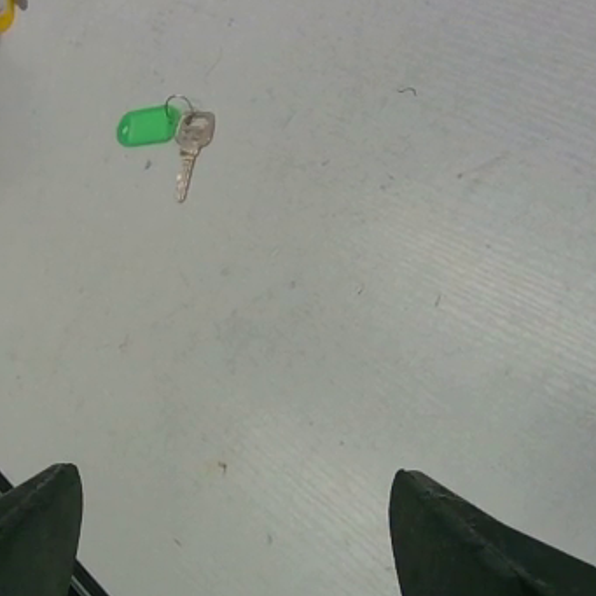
Prompt: Say someone nudges the green-tagged key at (x=144, y=126) straight toward the middle of the picture. Would it slide left or right?
Response: right

Prompt: If you push the green-tagged key at (x=144, y=126) sideways from its right side, as seen from the camera, does it move away from the gripper or toward the gripper?
Response: away from the gripper

